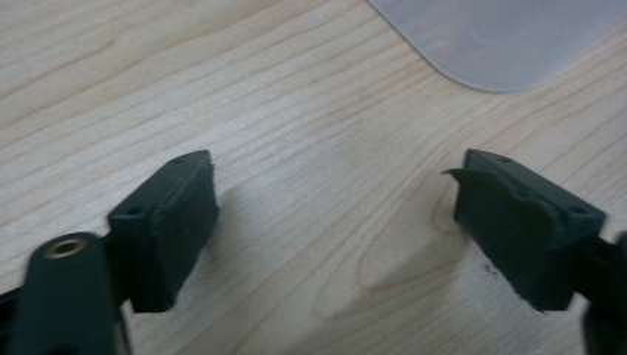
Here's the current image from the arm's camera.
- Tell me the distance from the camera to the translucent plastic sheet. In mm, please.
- 129 millimeters.
